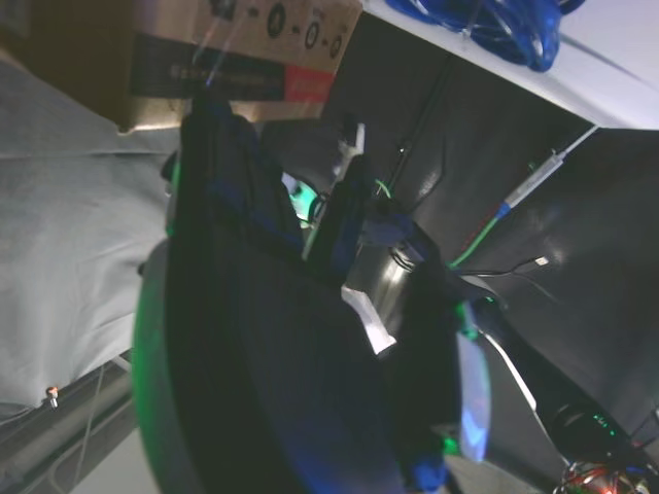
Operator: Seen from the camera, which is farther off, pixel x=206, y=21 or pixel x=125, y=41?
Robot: Pixel x=206, y=21 is the farther one.
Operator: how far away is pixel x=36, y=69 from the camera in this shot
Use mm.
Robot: The camera is 164mm from pixel x=36, y=69.
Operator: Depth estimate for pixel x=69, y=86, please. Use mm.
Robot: That's 163mm.
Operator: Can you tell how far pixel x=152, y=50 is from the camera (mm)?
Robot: Estimated at 153mm.
